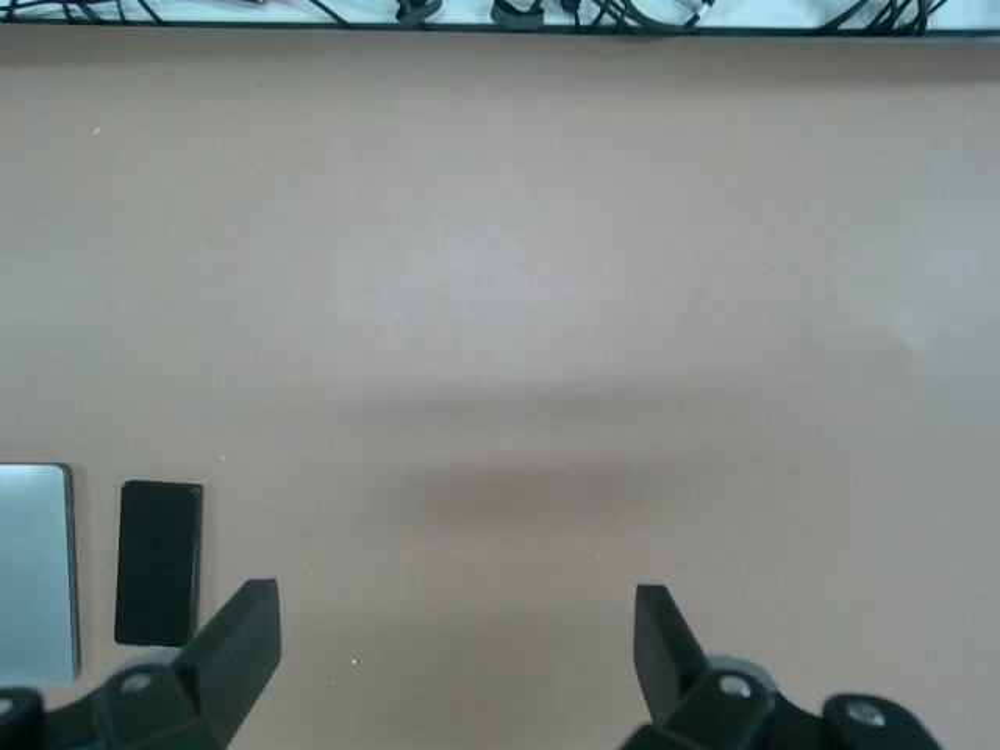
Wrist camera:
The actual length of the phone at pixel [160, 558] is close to 157 millimeters.
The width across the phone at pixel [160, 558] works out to 74 millimeters.
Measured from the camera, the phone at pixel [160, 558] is 563 millimeters away.
